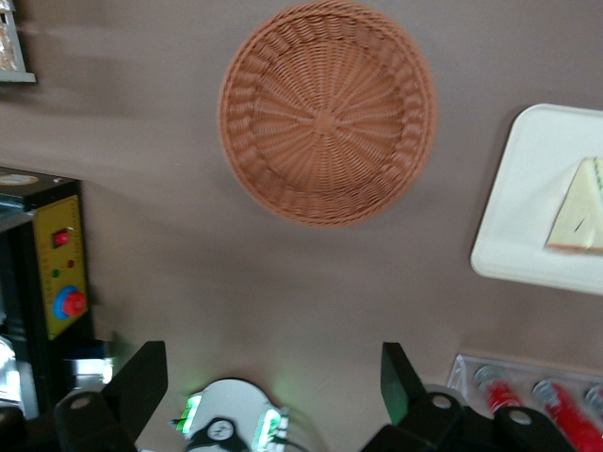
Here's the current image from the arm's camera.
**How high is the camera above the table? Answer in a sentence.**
The lens's height over the table is 22.2 inches.

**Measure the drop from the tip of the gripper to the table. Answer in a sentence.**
The tool tip's height over the table is 17.0 inches.

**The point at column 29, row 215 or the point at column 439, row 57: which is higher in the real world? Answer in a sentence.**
Of the point at column 29, row 215 and the point at column 439, row 57, the point at column 29, row 215 is higher.

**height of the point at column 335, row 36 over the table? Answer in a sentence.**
Measured up from the table, the point at column 335, row 36 is at 0.6 inches.

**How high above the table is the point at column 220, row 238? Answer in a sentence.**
The point at column 220, row 238 is 0.0 inches above the table.

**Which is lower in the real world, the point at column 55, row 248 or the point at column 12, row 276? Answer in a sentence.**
The one that's lower is the point at column 55, row 248.

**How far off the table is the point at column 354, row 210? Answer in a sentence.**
Measured up from the table, the point at column 354, row 210 is at 1.7 inches.

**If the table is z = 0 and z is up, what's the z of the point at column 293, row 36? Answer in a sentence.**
Relative to the table, the height of the point at column 293, row 36 is 1.0 inches.

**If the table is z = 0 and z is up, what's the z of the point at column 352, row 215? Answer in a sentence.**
Measured up from the table, the point at column 352, row 215 is at 1.9 inches.

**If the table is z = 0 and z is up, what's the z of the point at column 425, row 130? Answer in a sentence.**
Relative to the table, the height of the point at column 425, row 130 is 2.1 inches.

